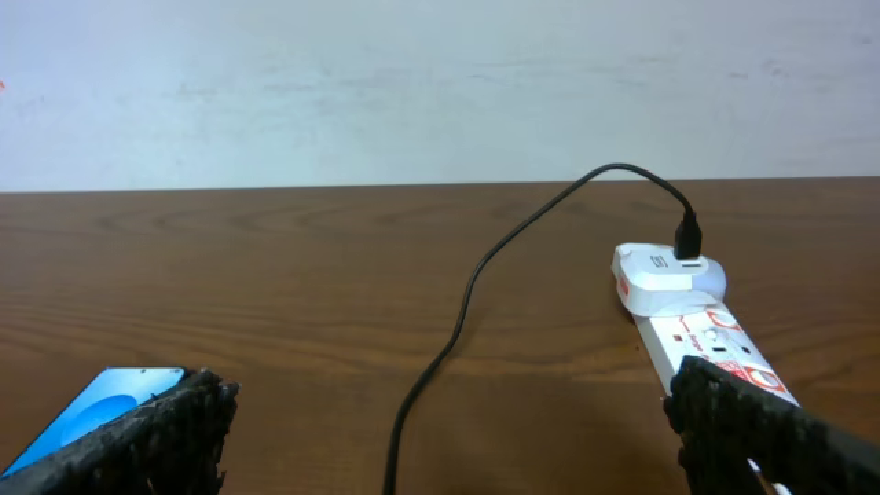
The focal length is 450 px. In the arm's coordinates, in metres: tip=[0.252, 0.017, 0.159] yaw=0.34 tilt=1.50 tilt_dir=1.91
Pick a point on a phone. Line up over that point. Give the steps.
Phone: at (124, 387)
Going straight down, the gripper lands: below the image
Gap right in the image ≈ -0.241 m
Gap up in the image ≈ 0.168 m
Image right, in the arm's axes = (cos(yaw), sin(yaw)) = (cos(0.34), sin(0.34)) = (0.943, 0.333)
Image up, in the arm's axes = (-sin(yaw), cos(yaw)) = (-0.333, 0.943)
Move = gap right × image right + gap up × image up = -0.241 × (0.943, 0.333) + 0.168 × (-0.333, 0.943) = (-0.283, 0.078) m
Goal = tip + move = (0.252, 0.017) + (-0.283, 0.078) = (-0.031, 0.095) m
Distance to move = √((-0.283)² + 0.078²) = 0.294 m
Lined up already (within 0.02 m)? 0.294 ≥ 0.02, so no
